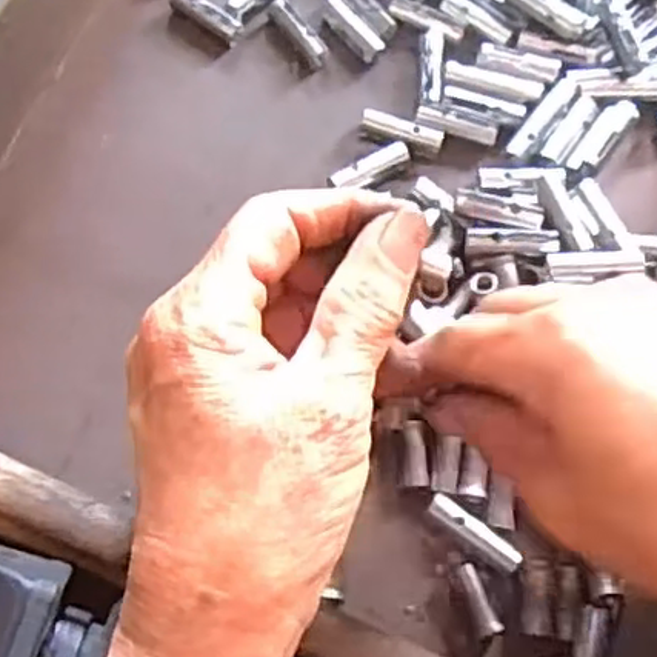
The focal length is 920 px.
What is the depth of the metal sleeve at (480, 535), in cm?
33.7
